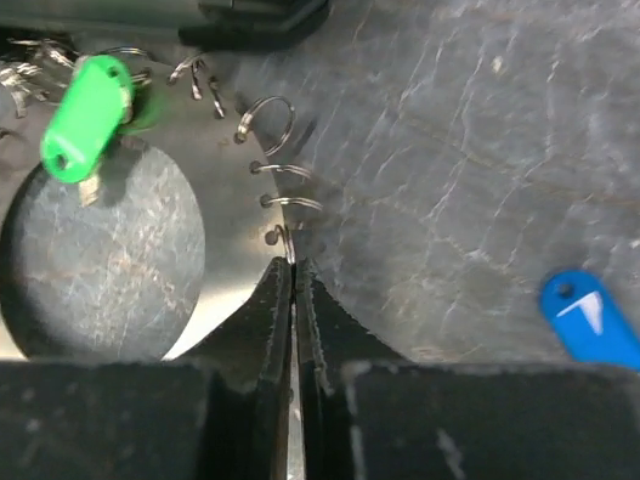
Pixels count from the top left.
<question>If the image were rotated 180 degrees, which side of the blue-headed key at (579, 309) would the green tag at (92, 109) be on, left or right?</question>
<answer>right</answer>
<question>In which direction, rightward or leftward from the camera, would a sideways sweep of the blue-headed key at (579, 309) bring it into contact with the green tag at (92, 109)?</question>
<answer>leftward</answer>
